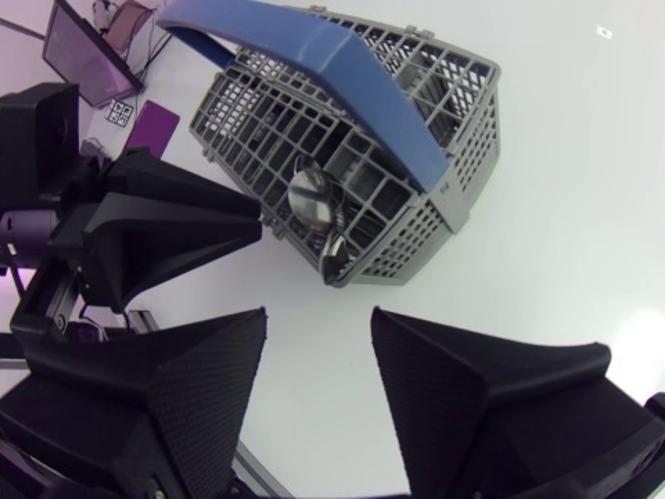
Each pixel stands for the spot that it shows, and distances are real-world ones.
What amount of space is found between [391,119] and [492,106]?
100mm

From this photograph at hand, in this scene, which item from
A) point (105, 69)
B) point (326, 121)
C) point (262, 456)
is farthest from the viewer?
point (105, 69)

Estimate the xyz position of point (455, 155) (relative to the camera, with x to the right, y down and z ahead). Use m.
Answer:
(0.058, -0.043, 0.135)

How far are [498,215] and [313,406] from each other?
0.803 feet

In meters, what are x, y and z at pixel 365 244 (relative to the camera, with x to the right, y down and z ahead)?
(0.016, -0.002, 0.157)

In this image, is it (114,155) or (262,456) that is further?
(114,155)

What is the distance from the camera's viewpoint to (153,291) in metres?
0.458

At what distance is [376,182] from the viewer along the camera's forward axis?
0.514 feet

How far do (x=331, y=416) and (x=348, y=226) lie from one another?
0.210 m

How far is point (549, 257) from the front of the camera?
0.204 metres

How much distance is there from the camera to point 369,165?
0.158m

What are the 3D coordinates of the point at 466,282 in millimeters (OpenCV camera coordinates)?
(107, 27, 236)

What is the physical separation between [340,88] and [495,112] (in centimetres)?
13.3

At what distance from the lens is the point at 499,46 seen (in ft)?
0.775

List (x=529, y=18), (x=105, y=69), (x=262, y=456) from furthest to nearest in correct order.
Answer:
(x=105, y=69), (x=262, y=456), (x=529, y=18)

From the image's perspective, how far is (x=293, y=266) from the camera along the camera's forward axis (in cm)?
32.2

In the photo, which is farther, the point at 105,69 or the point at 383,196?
the point at 105,69

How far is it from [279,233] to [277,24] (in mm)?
120

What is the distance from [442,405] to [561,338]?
0.200 meters

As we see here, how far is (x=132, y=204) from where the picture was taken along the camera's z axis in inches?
4.49

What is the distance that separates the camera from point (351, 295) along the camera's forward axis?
285 mm

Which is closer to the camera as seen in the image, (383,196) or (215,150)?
(383,196)

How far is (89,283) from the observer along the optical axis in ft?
0.343
